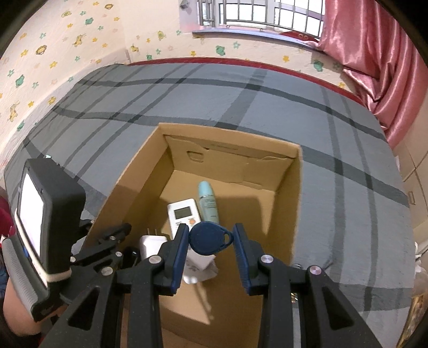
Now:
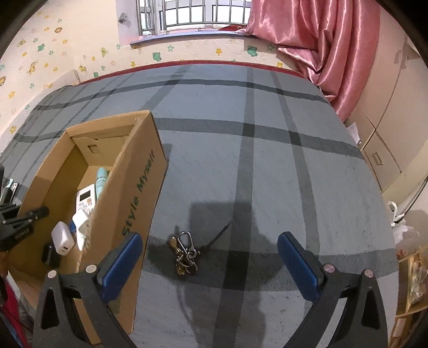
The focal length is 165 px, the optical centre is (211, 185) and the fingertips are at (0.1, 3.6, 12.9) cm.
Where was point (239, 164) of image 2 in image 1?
[335, 202]
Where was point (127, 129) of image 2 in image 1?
[263, 154]
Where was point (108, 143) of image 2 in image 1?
[222, 157]
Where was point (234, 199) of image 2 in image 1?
[333, 236]
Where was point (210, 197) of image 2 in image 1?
[317, 232]
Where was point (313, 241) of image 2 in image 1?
[373, 275]
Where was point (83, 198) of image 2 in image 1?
[180, 215]
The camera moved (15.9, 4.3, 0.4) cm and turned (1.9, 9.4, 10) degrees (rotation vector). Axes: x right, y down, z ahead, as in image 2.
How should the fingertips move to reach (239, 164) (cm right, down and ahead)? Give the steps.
In image 1: (335, 202)
Lens distortion: too large to triangulate
Depth by eye ≈ 29.8 cm
Right of the camera = (x - centre x) * depth / focal length = (239 - 211) * 29.8 / 165 = 5.1 cm
Down from the camera = (y - centre y) * depth / focal length = (164 - 185) * 29.8 / 165 = -3.8 cm
From the fingertips = (right, down, depth) - fingertips = (5.1, -3.8, 29.8) - (0.1, 3.6, 12.9) = (5.0, -7.4, 16.9) cm
Would the fingertips close on that exact spot? no
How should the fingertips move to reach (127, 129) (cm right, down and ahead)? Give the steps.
In image 1: (263, 154)
Lens distortion: too large to triangulate
Depth by eye ≈ 22.8 cm
Right of the camera ≈ -13.4 cm
Down from the camera ≈ -9.0 cm
From the fingertips = (right, down, depth) - fingertips = (-13.4, -9.0, 22.8) - (0.1, 3.6, 12.9) = (-13.5, -12.6, 9.9) cm
Would the fingertips close on that exact spot? no
